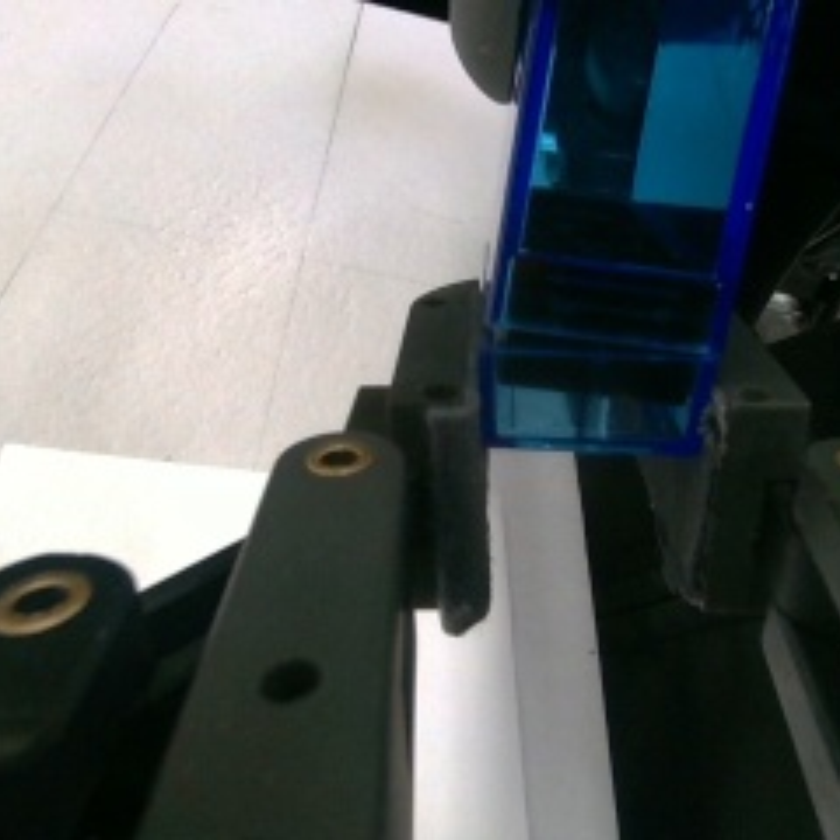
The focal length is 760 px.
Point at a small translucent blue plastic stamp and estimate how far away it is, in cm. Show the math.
Location: (649, 89)
Edge pixels: (504, 203), (746, 237)
Size in pixels = sqrt((746 - 504)^2 + (237 - 203)^2) = 244 px
True size: about 2.8 cm
Distance = focal length * true size / size in pixels = 760 * 2.8 / 244 = 8.7 cm
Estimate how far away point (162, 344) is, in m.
0.256
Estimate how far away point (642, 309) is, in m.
0.090
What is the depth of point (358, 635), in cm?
5.7
